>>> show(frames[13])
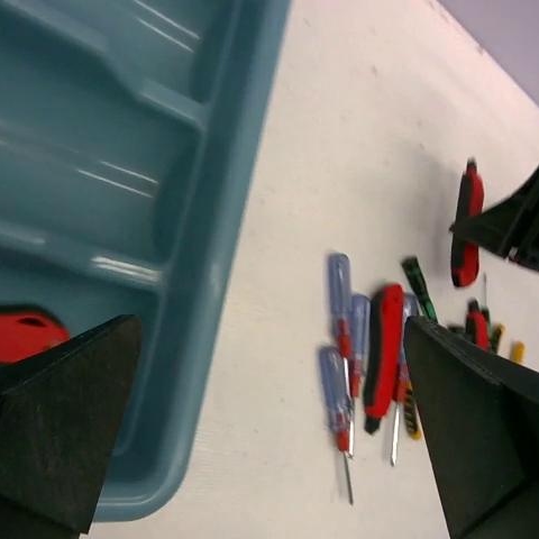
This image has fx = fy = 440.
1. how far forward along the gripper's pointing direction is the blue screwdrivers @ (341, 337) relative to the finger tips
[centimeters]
14.3 cm.
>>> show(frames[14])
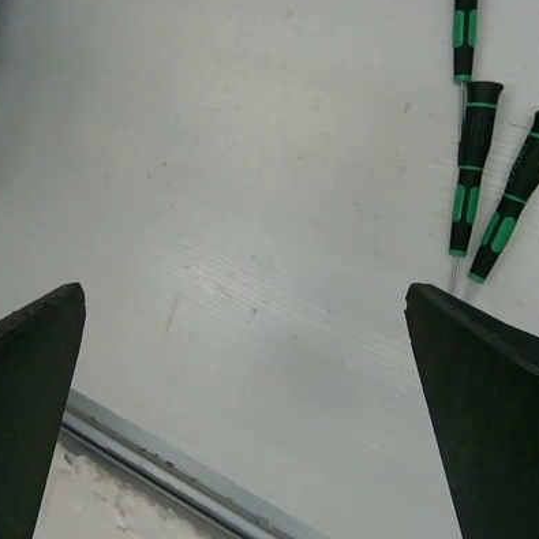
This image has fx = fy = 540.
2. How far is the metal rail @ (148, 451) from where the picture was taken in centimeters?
38.1 cm.
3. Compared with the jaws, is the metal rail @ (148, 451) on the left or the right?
Left.
